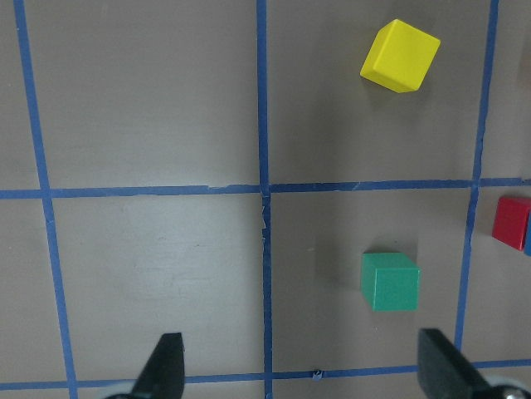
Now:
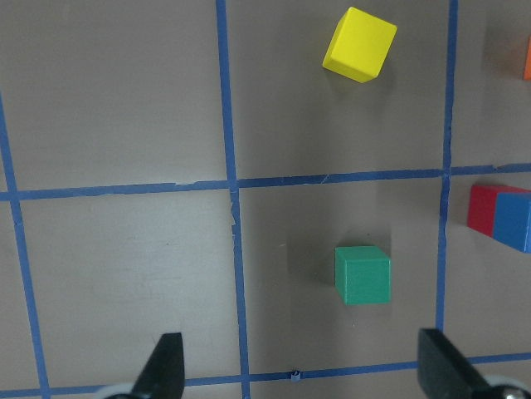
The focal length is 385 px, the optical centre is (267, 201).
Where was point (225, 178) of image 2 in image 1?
[257, 182]
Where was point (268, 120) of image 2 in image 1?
[303, 127]
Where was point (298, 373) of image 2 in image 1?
[320, 372]
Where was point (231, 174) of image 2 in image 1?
[263, 178]
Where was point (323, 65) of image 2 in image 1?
[362, 74]
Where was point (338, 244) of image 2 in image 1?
[365, 250]
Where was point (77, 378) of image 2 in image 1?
[104, 372]
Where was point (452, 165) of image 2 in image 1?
[482, 176]
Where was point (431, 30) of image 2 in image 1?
[470, 42]
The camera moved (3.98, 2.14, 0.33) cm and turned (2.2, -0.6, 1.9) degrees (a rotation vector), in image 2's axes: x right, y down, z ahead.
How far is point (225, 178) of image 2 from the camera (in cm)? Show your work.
In image 1: (257, 182)
Lens distortion: small
With the camera's turn undone = (257, 182) rotated by (-2.2, 0.6, -1.9) degrees = (261, 197)
Disparity in x = 261 - 225 = 36 px
Pixels from centre = 261 - 267 = -6 px
Depth = (focal length × move right - pixels from centre × move ahead) / disparity = (385 × 3.98 - (-6) × 0.33) / 36 = (1532.3 - (-1.98)) / 36 = 1534.28 / 36 = 42.6 cm
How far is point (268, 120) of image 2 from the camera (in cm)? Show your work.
In image 1: (303, 127)
Lens distortion: small
With the camera's turn undone = (303, 127) rotated by (-2.2, 0.6, -1.9) degrees = (305, 141)
Disparity in x = 305 - 268 = 37 px
Pixels from centre = 305 - 267 = 38 px
Depth = (focal length × move right - pixels from centre × move ahead) / disparity = (385 × 3.98 - 38 × 0.33) / 37 = (1532.3 - 12.54) / 37 = 1519.76 / 37 = 41.1 cm
